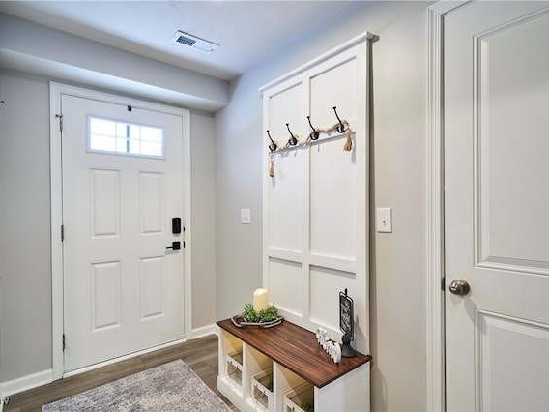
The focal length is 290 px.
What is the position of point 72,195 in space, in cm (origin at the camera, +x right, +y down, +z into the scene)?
(-158, -8, 221)

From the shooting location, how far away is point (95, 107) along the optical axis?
2322 mm

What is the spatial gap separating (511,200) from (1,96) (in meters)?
3.01

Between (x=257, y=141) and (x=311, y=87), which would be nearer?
(x=311, y=87)

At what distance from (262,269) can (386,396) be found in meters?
1.16

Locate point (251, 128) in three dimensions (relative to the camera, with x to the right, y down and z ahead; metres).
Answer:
(-0.20, -0.67, 2.50)

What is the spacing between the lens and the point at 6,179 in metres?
1.94

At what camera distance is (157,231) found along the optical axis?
2.63 meters

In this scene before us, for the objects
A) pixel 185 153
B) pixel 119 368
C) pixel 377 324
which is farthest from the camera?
pixel 185 153

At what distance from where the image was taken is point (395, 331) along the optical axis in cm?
153

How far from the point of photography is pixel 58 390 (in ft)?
6.58

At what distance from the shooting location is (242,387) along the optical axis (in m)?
1.86

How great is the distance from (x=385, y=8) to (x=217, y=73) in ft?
5.02

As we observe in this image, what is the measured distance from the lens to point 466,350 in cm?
131

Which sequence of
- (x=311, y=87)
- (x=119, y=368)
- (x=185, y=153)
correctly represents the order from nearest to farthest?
(x=311, y=87), (x=119, y=368), (x=185, y=153)

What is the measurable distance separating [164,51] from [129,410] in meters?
2.52

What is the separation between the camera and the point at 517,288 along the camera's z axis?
1.19 metres

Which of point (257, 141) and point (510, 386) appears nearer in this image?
point (510, 386)

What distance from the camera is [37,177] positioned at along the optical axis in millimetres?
2066

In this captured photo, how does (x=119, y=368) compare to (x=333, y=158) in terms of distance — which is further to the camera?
(x=119, y=368)

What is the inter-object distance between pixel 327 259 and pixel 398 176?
64 centimetres

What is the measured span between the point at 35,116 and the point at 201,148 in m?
1.32

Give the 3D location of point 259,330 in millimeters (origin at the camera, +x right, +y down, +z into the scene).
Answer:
(-102, 823, 1924)
